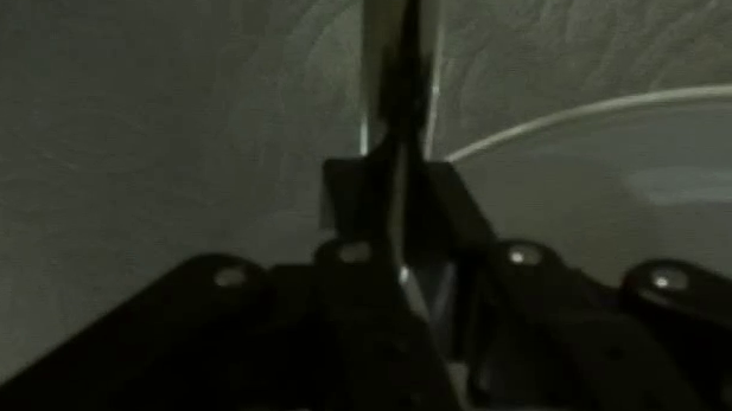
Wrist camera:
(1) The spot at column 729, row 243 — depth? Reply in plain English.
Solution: The distance from the camera to the spot at column 729, row 243 is 7.5 inches.
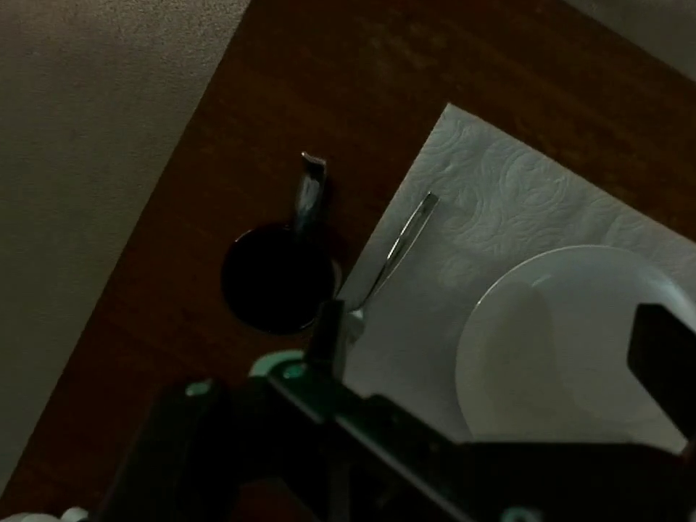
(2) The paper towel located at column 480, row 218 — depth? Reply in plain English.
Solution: The distance from the camera to the paper towel located at column 480, row 218 is 18.3 inches.
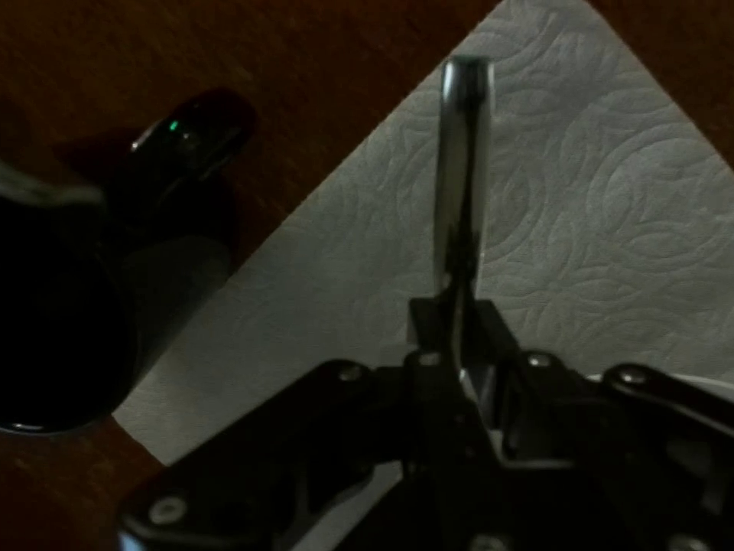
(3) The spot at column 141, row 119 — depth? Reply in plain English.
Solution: The distance from the camera to the spot at column 141, row 119 is 9.0 inches.
